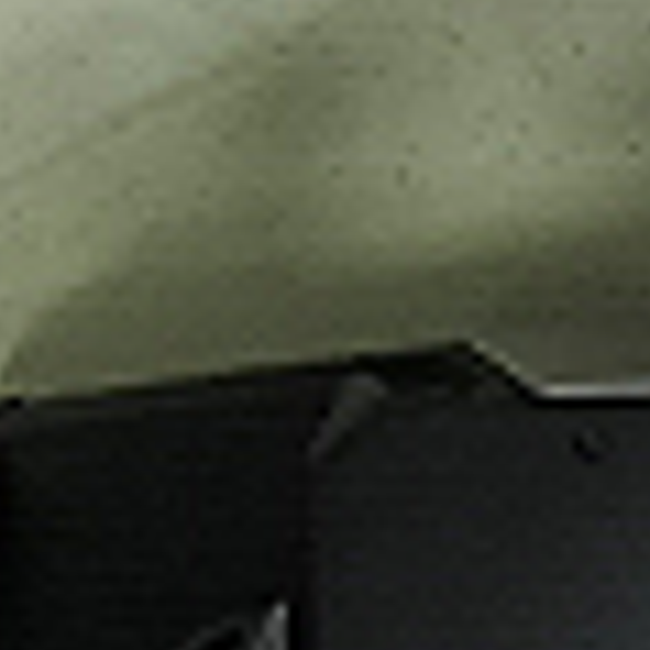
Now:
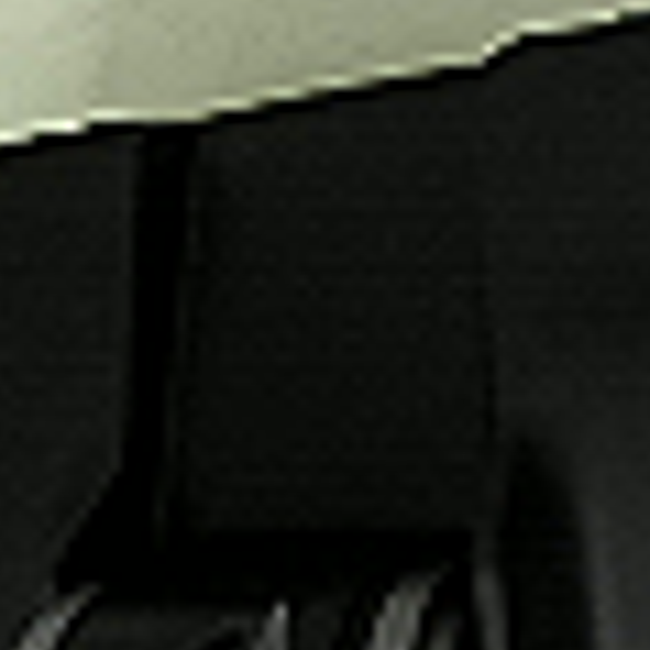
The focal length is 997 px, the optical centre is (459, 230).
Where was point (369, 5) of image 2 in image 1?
[274, 153]
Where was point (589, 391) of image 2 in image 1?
out of view
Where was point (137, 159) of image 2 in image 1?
out of view
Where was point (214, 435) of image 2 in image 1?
out of view
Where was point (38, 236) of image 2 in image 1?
out of view
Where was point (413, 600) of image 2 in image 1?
out of view
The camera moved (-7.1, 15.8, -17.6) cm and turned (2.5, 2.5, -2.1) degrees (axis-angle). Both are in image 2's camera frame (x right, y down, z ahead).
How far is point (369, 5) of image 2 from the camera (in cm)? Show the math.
In image 1: (274, 153)
Lens distortion: small
With the camera's turn undone = (274, 153) rotated by (-2.5, -2.5, 2.1) degrees = (231, 189)
Shift in y = 189 - 5 = 184 px
Pixels from centre = 189 - 230 = -41 px
Depth = (focal length * move down - pixels from centre * move ahead) / shift = (997 * 15.8 - (-41) * (-17.6)) / 184 = (15752.6 - 721.6) / 184 = 15031 / 184 = 81.7 cm
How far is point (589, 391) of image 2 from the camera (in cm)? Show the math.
In image 1: out of view, so can't triangulate
Depth ≈ 41.4 cm
